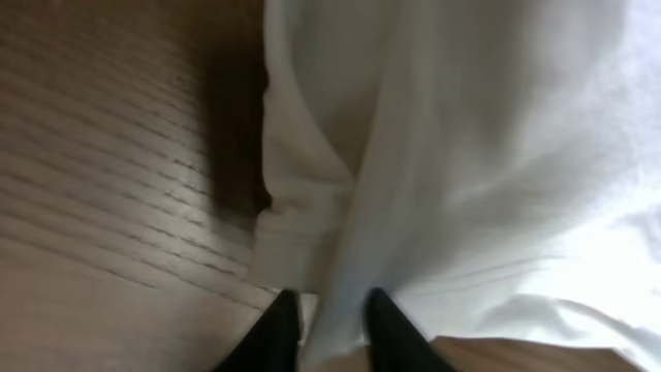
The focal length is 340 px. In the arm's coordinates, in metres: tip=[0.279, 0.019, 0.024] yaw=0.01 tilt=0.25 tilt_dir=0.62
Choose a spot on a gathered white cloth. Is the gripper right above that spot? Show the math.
Gathered white cloth: at (462, 117)
Going straight down, the gripper lands at: (327, 299)
Gap right in the image: about 0.052 m
Gap up in the image: about 0.048 m
Image right, in the arm's axes = (cos(yaw), sin(yaw)) = (cos(0.01), sin(0.01)) = (1.000, 0.010)
Image up, in the arm's axes = (-sin(yaw), cos(yaw)) = (-0.010, 1.000)
Move = gap right * image right + gap up * image up = 0.052 * (1.000, 0.010) + 0.048 * (-0.010, 1.000) = (0.052, 0.049) m
New position = tip + move = (0.279, 0.019) + (0.052, 0.049) = (0.331, 0.068) m
Length of the move = sqrt(0.052^2 + 0.049^2) = 0.071 m
Lined up (within 0.02 m)? 0.071 >= 0.02, so no
